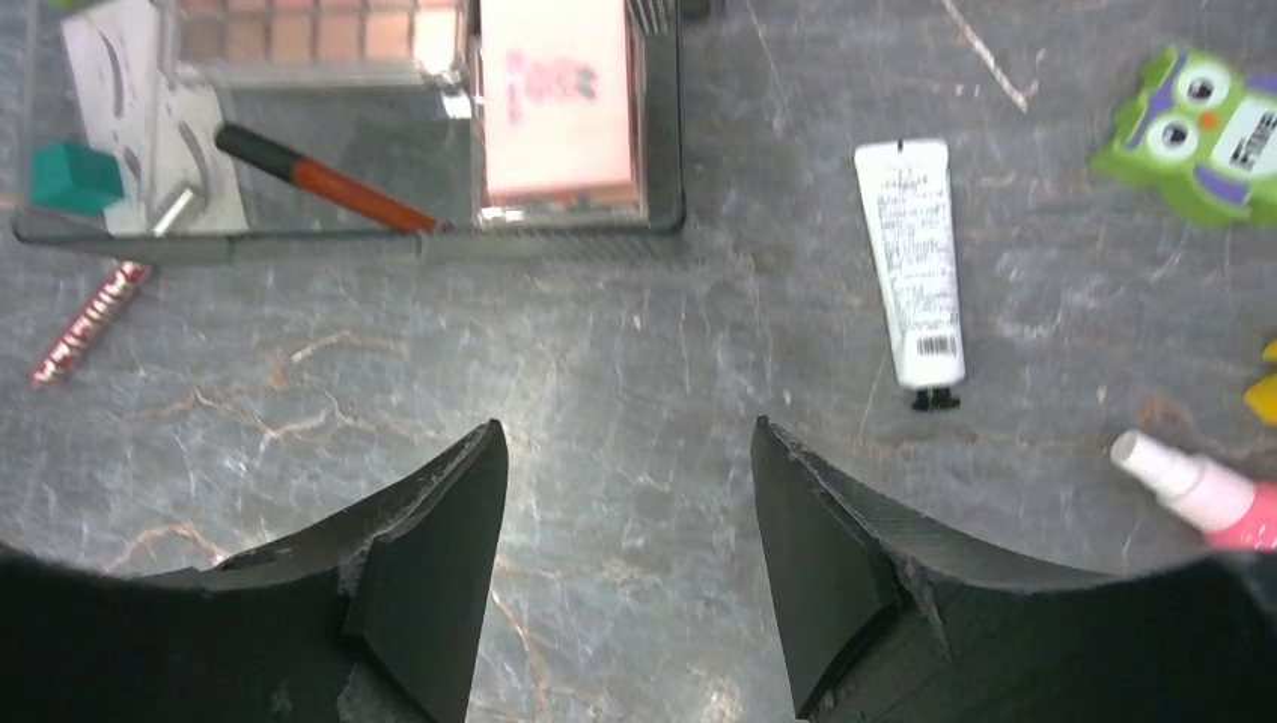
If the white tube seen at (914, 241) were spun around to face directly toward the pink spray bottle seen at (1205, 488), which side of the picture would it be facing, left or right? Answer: Right
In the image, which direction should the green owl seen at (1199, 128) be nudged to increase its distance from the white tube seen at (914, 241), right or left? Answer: Right
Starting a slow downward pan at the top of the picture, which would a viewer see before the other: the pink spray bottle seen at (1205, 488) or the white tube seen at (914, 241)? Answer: The white tube
